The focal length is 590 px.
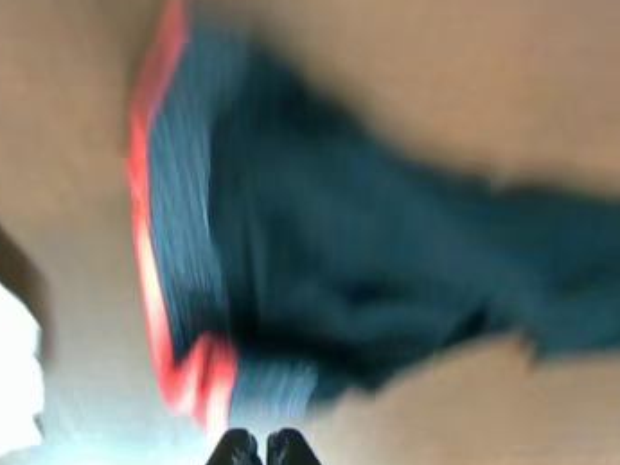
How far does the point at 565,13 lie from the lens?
40.3 cm

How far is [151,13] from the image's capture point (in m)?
0.327

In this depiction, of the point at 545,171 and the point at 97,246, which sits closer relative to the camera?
the point at 97,246

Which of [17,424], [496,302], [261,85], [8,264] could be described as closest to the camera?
[17,424]

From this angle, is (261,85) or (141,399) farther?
(261,85)

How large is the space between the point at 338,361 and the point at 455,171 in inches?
5.45

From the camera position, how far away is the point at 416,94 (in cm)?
36.8

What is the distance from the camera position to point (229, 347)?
1.054 feet

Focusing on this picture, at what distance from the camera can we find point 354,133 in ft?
1.163

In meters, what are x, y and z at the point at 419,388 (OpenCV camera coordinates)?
(0.065, 0.094, 0.354)

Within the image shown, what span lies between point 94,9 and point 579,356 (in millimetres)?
363

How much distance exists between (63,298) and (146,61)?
13.9 cm

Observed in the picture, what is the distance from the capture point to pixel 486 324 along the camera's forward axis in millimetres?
369

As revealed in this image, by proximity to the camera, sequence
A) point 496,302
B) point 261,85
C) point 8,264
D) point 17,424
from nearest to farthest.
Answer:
point 17,424 < point 8,264 < point 261,85 < point 496,302

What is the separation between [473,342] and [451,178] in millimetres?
102

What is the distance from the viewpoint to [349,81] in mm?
357

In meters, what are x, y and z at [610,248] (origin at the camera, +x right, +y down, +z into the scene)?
(0.195, 0.011, 0.397)

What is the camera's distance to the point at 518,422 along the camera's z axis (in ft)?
1.214

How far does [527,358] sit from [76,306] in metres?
0.274

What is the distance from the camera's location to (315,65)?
13.83 inches

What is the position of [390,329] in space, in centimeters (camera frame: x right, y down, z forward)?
(4.7, 5.8, 35.1)

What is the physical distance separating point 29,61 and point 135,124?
6.5 centimetres

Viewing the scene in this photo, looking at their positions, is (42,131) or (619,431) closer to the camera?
(42,131)
